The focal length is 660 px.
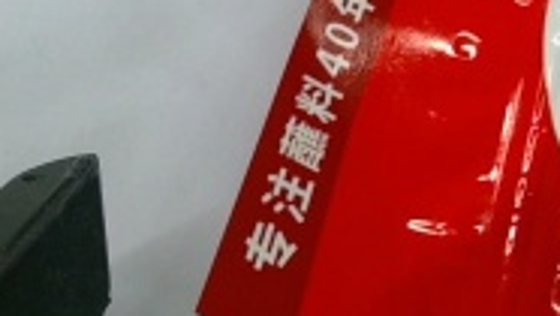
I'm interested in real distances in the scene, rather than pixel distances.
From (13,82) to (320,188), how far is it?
7.5 cm

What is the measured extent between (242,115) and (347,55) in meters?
0.028

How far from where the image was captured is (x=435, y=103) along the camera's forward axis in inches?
4.38

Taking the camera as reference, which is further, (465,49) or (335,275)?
(465,49)

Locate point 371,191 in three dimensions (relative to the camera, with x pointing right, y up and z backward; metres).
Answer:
(0.014, -0.005, -0.102)

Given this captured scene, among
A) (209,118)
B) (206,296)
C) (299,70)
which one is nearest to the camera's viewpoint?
(206,296)

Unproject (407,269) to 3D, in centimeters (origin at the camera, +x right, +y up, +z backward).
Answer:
(2.0, -1.7, -9.9)

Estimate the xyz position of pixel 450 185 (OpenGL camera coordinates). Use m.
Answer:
(0.028, -0.004, -0.106)

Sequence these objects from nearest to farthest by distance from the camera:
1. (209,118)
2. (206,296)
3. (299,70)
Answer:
(206,296)
(299,70)
(209,118)

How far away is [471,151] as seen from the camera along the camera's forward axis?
0.109 meters

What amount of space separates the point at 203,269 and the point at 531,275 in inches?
2.19

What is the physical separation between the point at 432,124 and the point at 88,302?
0.200 feet

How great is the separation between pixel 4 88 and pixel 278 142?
0.069 meters

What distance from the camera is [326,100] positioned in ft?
0.349

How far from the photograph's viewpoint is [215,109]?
13.1cm

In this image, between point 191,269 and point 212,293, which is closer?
point 212,293

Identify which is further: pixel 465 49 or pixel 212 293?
pixel 465 49

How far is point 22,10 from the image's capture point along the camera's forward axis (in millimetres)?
145

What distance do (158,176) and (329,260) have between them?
0.146ft

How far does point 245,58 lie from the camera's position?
13.6cm

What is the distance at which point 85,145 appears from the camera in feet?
0.426

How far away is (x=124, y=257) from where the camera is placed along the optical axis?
12.0 cm

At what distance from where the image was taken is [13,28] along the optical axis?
0.470 feet
